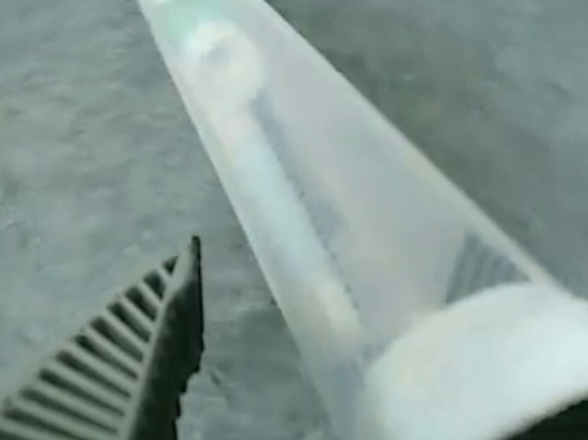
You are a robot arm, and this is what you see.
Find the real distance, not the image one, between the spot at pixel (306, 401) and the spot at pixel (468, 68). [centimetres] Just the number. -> 14.8
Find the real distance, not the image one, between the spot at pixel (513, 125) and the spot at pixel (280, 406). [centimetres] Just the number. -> 14.3
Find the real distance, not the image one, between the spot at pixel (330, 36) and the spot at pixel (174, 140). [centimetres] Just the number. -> 7.8
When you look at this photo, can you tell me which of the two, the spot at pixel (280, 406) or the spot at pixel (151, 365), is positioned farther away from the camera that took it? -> spot at pixel (280, 406)
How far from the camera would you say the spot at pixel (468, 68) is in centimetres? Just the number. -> 30.4
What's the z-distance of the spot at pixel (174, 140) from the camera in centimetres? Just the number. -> 29.0
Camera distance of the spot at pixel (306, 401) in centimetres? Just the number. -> 26.7
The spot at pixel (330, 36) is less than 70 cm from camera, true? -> Yes.
